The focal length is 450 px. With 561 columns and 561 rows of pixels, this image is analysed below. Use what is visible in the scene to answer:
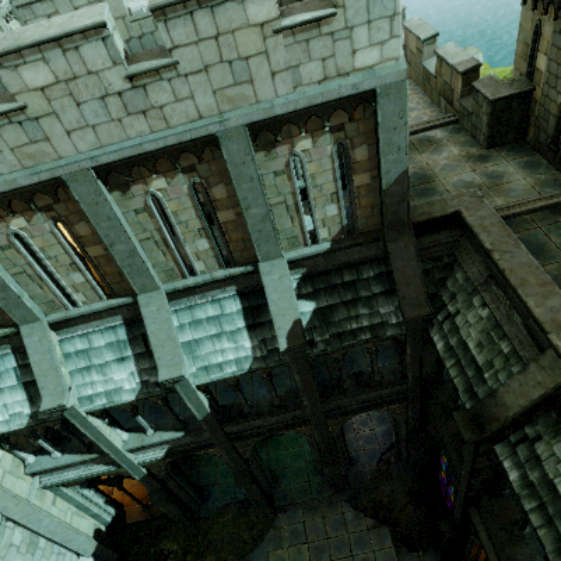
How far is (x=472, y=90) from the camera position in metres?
15.1

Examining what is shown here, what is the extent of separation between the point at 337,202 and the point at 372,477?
1200 cm

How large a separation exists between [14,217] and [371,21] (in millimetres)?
8122

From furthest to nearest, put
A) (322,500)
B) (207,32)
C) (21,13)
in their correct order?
(322,500)
(21,13)
(207,32)

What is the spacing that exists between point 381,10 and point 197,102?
3562 mm

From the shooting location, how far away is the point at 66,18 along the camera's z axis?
8.12 m

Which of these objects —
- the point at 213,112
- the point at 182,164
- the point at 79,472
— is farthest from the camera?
the point at 79,472

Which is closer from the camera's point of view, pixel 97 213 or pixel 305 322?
pixel 97 213

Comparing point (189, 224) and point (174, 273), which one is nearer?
point (189, 224)

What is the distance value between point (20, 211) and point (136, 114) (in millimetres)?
3510

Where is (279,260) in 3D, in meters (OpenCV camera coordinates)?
(-0.02, -0.42, 11.29)

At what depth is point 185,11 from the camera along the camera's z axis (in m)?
7.93

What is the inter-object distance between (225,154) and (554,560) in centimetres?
972

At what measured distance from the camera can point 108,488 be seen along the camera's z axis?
18.4 m

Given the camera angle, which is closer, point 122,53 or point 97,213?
point 122,53

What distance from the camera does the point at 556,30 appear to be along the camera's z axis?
1167 cm

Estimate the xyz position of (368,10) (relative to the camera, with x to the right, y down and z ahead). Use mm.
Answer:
(1522, -4531, 8239)

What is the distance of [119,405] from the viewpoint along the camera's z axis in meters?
12.3

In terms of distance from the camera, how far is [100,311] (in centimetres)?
1183

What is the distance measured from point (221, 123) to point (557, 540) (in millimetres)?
9795

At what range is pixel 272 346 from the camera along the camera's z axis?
39.2 ft

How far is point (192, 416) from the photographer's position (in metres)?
14.1

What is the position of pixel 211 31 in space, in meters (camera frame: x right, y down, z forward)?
(-1.13, -4.10, 8.13)
